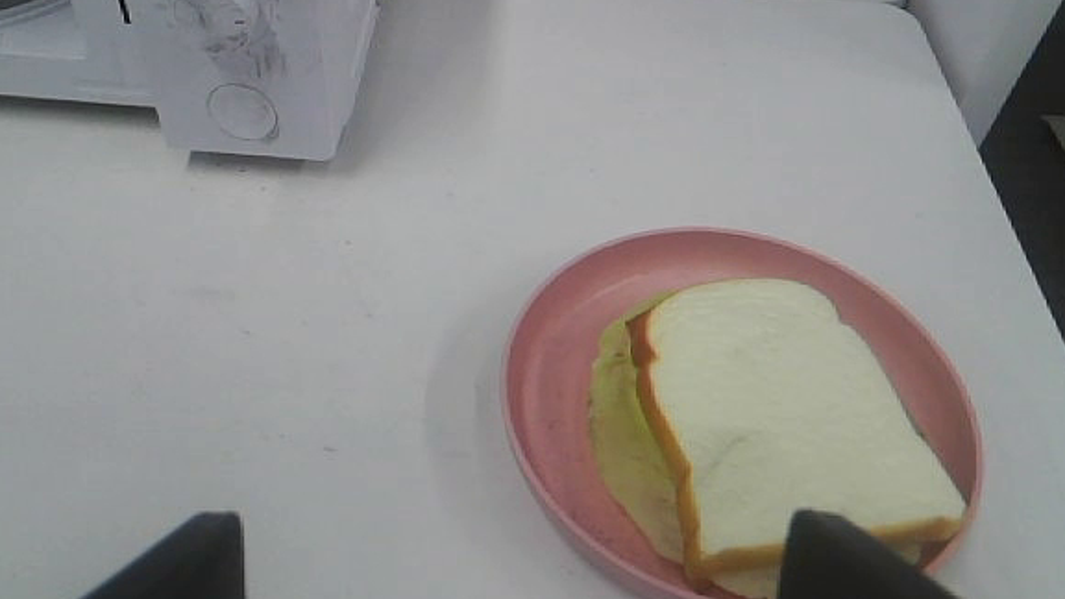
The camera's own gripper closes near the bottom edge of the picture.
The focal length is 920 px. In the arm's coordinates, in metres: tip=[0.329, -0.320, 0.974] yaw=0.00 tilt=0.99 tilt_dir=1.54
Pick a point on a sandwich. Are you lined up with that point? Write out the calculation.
Sandwich: pixel (768, 439)
Where the gripper would land if lowered vertically: below the image
Gap right in the image ≈ 0.116 m
Gap up in the image ≈ 0.138 m
Image right, in the arm's axes = (cos(yaw), sin(yaw)) = (cos(0.00), sin(0.00)) = (1.000, 0.000)
Image up, in the arm's axes = (-sin(yaw), cos(yaw)) = (0.000, 1.000)
Move = gap right · image right + gap up · image up = 0.116 · (1.000, 0.000) + 0.138 · (0.000, 1.000) = (0.116, 0.138) m
New position = tip + move = (0.329, -0.320) + (0.116, 0.138) = (0.445, -0.182) m
Distance to move = √(0.116² + 0.138²) = 0.180 m
Lined up (within 0.02 m)? 0.180 ≥ 0.02, so no
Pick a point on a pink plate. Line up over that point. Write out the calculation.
Pink plate: pixel (553, 311)
Where the gripper would land if lowered vertically: below the image
Gap right in the image ≈ 0.038 m
Gap up in the image ≈ 0.230 m
Image right, in the arm's axes = (cos(yaw), sin(yaw)) = (cos(0.00), sin(0.00)) = (1.000, 0.000)
Image up, in the arm's axes = (-sin(yaw), cos(yaw)) = (0.000, 1.000)
Move = gap right · image right + gap up · image up = 0.038 · (1.000, 0.000) + 0.230 · (0.000, 1.000) = (0.038, 0.230) m
New position = tip + move = (0.329, -0.320) + (0.038, 0.230) = (0.367, -0.090) m
Distance to move = √(0.038² + 0.230²) = 0.233 m
Lined up to begin with (within 0.02 m)? 0.233 ≥ 0.02, so no
